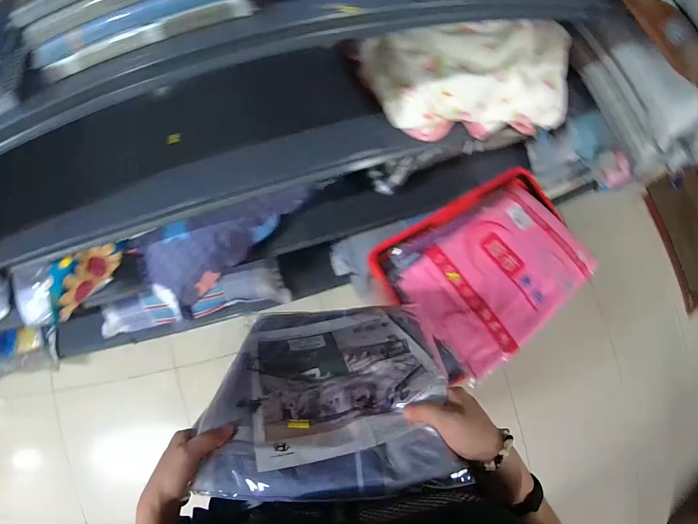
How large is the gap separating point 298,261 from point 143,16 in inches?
37.13

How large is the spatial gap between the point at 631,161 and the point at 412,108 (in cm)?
58.5

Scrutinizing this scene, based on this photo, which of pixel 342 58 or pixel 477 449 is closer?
pixel 477 449

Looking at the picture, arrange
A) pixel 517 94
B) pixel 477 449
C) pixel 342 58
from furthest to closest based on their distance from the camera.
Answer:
pixel 342 58 → pixel 517 94 → pixel 477 449

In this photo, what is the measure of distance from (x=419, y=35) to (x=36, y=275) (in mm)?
1032

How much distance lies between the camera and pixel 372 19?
15.71 inches

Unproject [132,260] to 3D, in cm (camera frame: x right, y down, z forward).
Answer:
(-48.3, 0.4, 78.6)

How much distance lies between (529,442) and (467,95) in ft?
4.15

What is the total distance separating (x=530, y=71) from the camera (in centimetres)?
64.1

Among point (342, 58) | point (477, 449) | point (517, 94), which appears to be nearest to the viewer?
point (477, 449)

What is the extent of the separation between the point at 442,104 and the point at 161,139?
0.52 m

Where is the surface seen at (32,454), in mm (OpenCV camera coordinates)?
(-1312, 900, 1134)

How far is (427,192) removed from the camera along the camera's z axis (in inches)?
42.72

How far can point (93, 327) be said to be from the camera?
1093 millimetres

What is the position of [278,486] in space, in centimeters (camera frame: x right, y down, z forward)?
(-5.5, 20.5, 31.1)

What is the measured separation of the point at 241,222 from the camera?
0.81 m

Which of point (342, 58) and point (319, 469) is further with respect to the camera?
point (342, 58)

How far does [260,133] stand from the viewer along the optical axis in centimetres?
70.9

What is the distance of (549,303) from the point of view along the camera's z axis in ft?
2.23

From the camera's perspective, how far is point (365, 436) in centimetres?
34.7

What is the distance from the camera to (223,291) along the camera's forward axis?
3.798 feet

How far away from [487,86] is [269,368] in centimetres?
58.8
